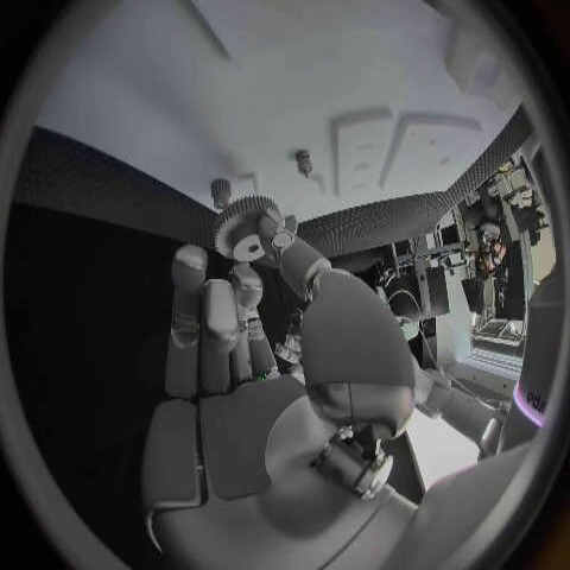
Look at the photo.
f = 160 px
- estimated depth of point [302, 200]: 8.4in
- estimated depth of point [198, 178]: 5.4in
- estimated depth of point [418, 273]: 34.9in
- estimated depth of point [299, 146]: 4.9in
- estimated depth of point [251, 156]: 5.0in
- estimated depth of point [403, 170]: 5.9in
